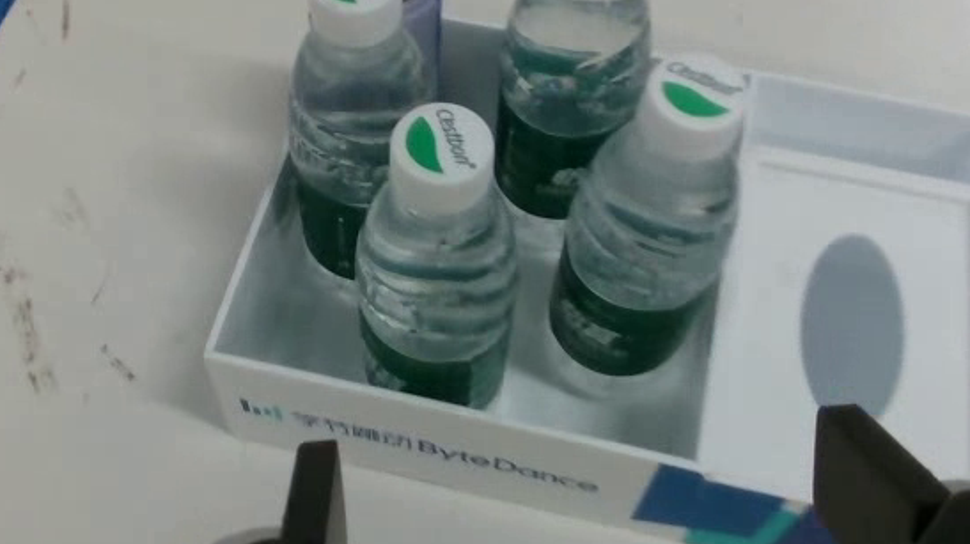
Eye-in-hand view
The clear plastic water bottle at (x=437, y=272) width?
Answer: 5.3 cm
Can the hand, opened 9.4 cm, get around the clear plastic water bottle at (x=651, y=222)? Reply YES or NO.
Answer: YES
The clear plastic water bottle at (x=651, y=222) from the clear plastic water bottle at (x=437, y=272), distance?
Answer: 7.5 cm
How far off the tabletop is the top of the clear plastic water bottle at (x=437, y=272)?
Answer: 18.8 cm
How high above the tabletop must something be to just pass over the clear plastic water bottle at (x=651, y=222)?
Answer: 19.1 cm
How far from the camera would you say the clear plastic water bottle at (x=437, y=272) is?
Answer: 35.4 cm
